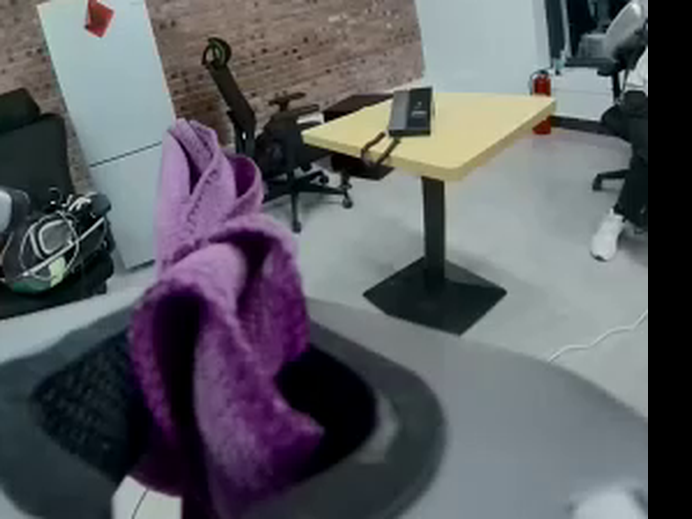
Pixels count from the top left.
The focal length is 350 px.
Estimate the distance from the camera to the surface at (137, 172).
1.52 m.

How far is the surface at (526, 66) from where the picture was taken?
2.34 m.

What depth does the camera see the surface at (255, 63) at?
2.16 m.

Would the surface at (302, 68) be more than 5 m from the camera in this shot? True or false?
False.

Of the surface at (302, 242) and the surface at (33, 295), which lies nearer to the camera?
The surface at (33, 295).

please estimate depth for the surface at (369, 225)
1.93 m.

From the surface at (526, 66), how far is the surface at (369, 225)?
1.80 m.

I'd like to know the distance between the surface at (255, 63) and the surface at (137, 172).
1.24 m.

